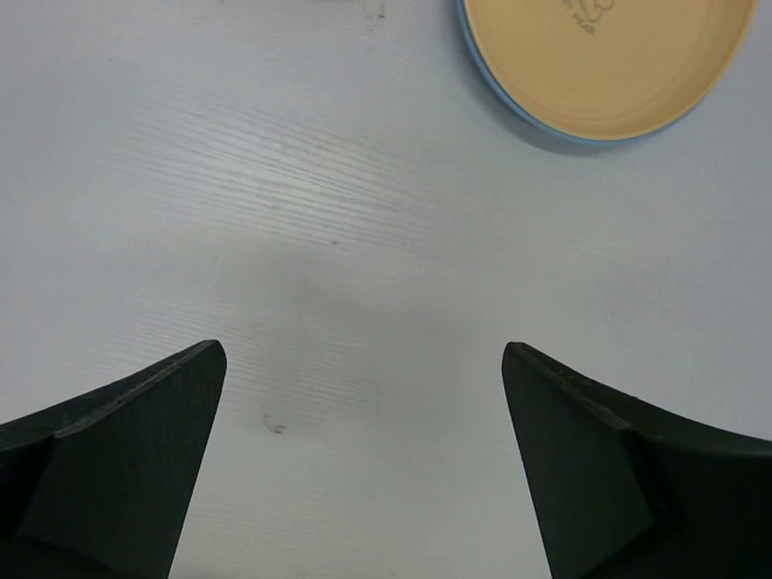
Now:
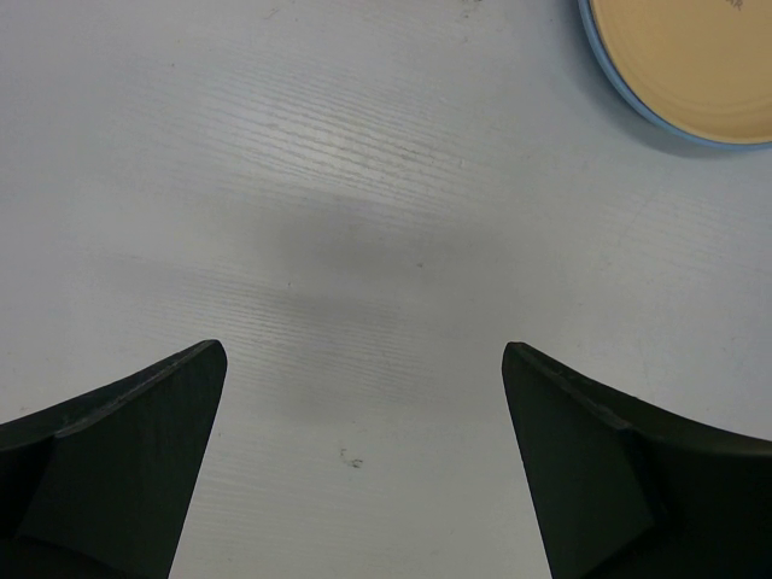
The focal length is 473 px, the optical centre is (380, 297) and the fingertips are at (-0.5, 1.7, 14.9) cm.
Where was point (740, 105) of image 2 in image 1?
[605, 113]
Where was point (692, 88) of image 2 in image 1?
[566, 99]
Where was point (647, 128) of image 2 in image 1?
[532, 131]
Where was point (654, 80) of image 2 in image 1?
[533, 92]
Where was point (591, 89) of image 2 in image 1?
[483, 98]
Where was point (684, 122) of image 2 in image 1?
[559, 125]
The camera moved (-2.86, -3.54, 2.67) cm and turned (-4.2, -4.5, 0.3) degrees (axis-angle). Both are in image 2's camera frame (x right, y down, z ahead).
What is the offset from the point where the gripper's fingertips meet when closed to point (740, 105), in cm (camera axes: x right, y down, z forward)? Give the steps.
Same point in image 1: (605, 113)
Lens distortion: small
With the camera's turn undone = (605, 113) rotated by (4.2, 4.5, -0.3) degrees = (660, 61)
Parallax in x = 660 - 740 = -80 px
Pixels from centre = 660 - 380 = 280 px
Depth = (focal length * move right - pixels from centre * move ahead) / parallax = (473 * (-2.86) - 280 * 2.67) / (-80) = (-1352.78 - 747.6) / (-80) = -2100.38 / (-80) = 26.3 cm
Right of the camera: about 20.3 cm
Down from the camera: about -10.8 cm
Offset = (right, down, depth) - fingertips = (20.3, -10.8, 26.3) - (-0.5, 1.7, 14.9) = (20.8, -12.5, 11.4) cm
Between the fingers? no
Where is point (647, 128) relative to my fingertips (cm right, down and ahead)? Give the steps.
Same point in image 1: (532, 131)
Lens distortion: small
With the camera's turn undone = (532, 131) rotated by (4.2, 4.5, -0.3) degrees = (578, 84)
Parallax in x = 578 - 647 = -69 px
Pixels from centre = 578 - 380 = 198 px
Depth = (focal length * move right - pixels from centre * move ahead) / parallax = (473 * (-2.86) - 198 * 2.67) / (-69) = (-1352.78 - 528.66) / (-69) = -1881.44 / (-69) = 27.3 cm
Right of the camera: about 15.6 cm
Down from the camera: about -9.8 cm
Offset = (right, down, depth) - fingertips = (15.6, -9.8, 27.3) - (-0.5, 1.7, 14.9) = (16.1, -11.5, 12.4) cm
Between the fingers? no
